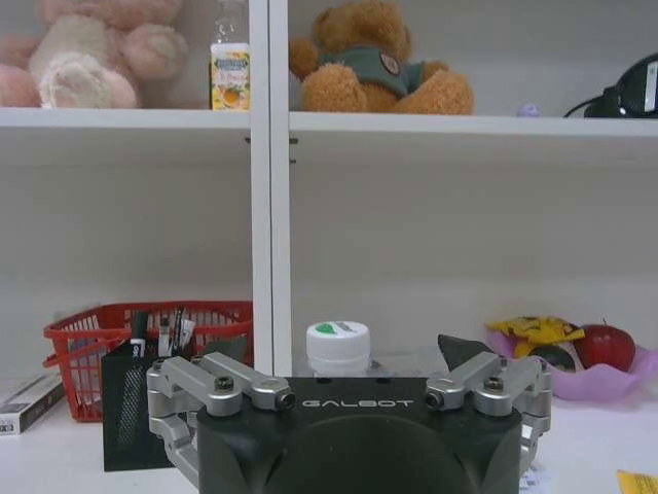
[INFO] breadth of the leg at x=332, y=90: 63 millimetres
